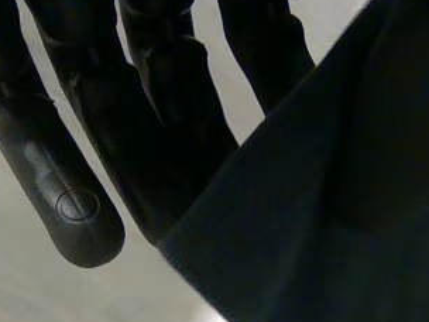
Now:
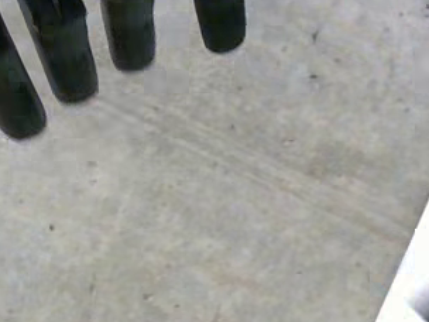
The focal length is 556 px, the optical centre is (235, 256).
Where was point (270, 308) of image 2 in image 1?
[153, 258]
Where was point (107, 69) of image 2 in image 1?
[44, 59]
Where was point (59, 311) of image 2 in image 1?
out of view
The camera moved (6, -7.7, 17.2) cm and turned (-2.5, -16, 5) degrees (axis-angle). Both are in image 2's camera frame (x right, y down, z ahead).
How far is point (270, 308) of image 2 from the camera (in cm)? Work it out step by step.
Same point in image 1: (153, 258)
Lens distortion: small
With the camera's turn undone = (153, 258) rotated by (2.5, 16, -5) degrees = (309, 234)
Shift in y = 234 - 308 = -74 px
Pixels from centre = 234 - 256 = -22 px
Depth = (focal length × move down - pixels from centre × move ahead) / shift = (556 × (-7.7) - (-22) × 17.2) / (-74) = (-4281.2 - (-378.4)) / (-74) = -3902.8 / (-74) = 52.7 cm
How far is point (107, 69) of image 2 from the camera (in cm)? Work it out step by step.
Same point in image 1: (44, 59)
Lens distortion: small
With the camera's turn undone = (44, 59) rotated by (2.5, 16, -5) degrees = (188, 54)
Shift in x = 188 - 107 = 81 px
Pixels from centre = 188 - 235 = -47 px
Depth = (focal length × move right - pixels from centre × move ahead) / shift = (556 × 6 - (-47) × 17.2) / 81 = (3336 - (-808.4)) / 81 = 4144.4 / 81 = 51.2 cm
